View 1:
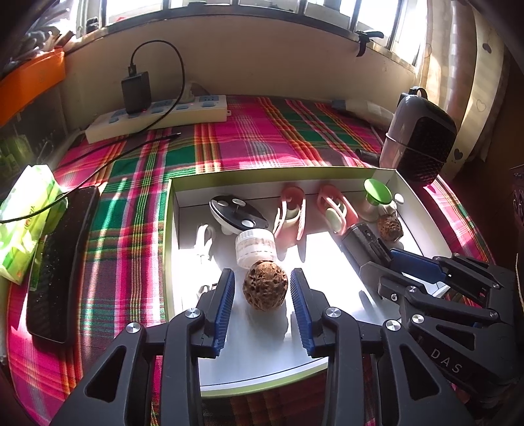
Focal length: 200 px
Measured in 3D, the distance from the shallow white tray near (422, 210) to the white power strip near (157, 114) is 0.376 m.
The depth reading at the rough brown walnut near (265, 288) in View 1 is 0.111 m.
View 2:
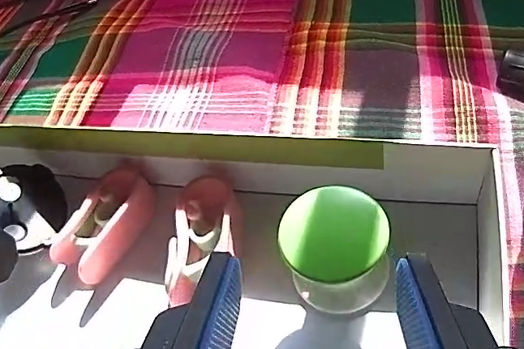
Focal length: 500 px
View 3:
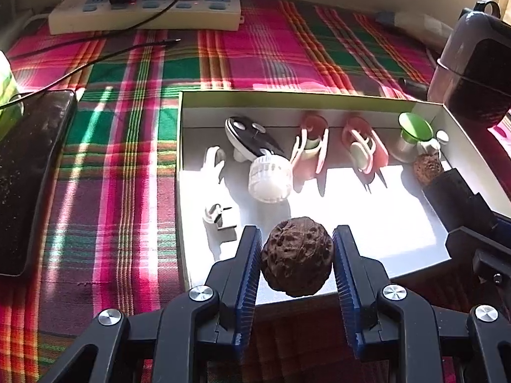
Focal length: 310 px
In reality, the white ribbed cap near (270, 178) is 0.027 m wide.
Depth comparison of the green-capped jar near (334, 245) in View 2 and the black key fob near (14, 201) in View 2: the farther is the black key fob.
